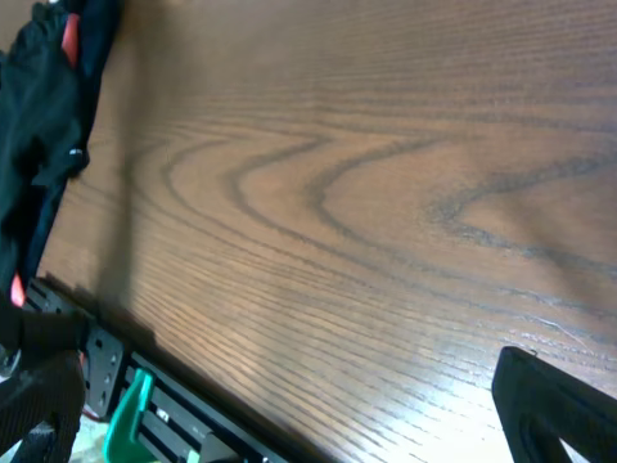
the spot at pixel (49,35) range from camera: 27.7 inches.
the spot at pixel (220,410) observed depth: 11.4 inches.
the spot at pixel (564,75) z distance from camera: 8.6 inches.
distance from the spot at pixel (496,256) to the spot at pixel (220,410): 8.2 inches.
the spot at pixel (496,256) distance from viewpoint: 8.6 inches.
